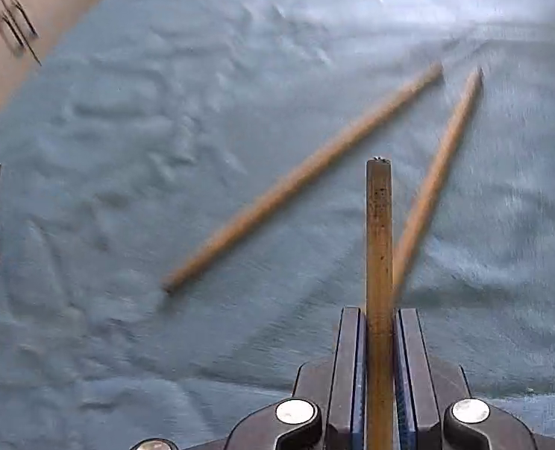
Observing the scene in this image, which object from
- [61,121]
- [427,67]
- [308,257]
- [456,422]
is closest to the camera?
[456,422]

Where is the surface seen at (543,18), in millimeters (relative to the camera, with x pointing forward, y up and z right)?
(311, 177, 218)

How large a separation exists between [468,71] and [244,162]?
172 mm

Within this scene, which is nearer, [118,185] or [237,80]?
[118,185]

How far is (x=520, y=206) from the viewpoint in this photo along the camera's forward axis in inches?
8.83

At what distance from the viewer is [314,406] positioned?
8.1 cm

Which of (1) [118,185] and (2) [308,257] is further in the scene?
(1) [118,185]

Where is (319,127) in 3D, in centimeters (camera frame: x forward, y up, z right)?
(30.1, 6.5, 2.7)

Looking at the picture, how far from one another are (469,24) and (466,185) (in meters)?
0.173

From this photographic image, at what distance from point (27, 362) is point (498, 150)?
1.071ft

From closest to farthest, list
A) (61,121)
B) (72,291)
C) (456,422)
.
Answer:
(456,422) → (72,291) → (61,121)

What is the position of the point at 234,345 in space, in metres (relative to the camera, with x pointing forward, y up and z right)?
(0.228, -0.061, -0.023)

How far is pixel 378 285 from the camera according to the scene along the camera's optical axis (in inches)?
4.72

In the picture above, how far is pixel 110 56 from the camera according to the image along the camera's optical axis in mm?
453

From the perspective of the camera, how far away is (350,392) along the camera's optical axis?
85 millimetres

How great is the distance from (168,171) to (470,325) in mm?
221

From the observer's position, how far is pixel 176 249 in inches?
10.83

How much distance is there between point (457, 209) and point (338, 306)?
0.277 feet

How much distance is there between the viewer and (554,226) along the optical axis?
0.693 ft

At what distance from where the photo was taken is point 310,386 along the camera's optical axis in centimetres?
9.0

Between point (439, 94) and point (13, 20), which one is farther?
point (13, 20)

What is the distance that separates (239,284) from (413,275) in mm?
93

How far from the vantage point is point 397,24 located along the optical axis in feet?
1.145
